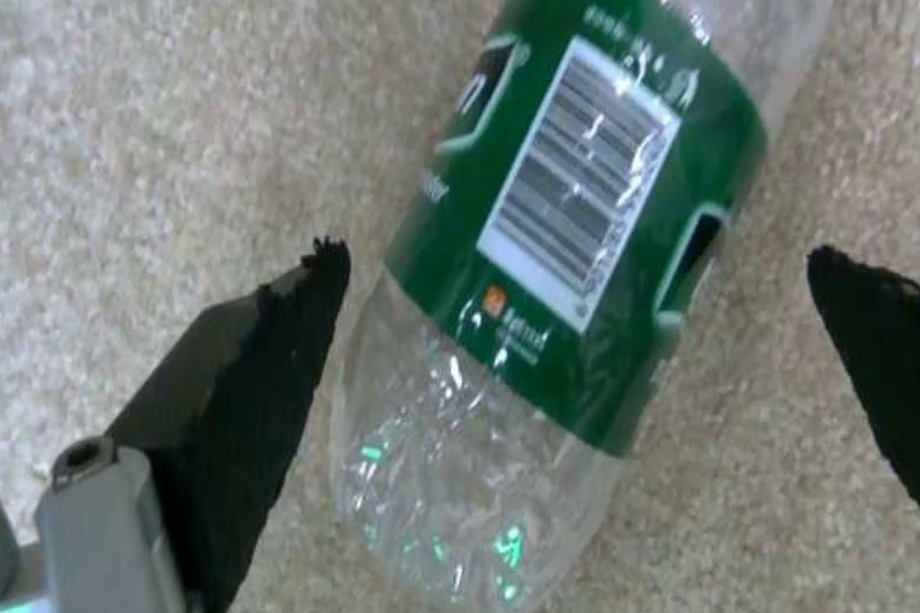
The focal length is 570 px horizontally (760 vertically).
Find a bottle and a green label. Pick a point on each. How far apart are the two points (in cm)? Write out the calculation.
Bottle: pixel (653, 41), depth ≈ 9.5 cm
Green label: pixel (599, 157), depth ≈ 9.5 cm
Gap in the image plane ≈ 1.7 cm
Depth gap = 9.5 - 9.5 = 0.0 cm
Distance = sqrt(gap in the image plane^2 + depth gap^2) = sqrt(1.7^2 + 0.0^2) = 1.7 cm
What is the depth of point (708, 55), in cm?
9.7
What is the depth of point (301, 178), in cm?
16.1
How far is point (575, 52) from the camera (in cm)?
9.6
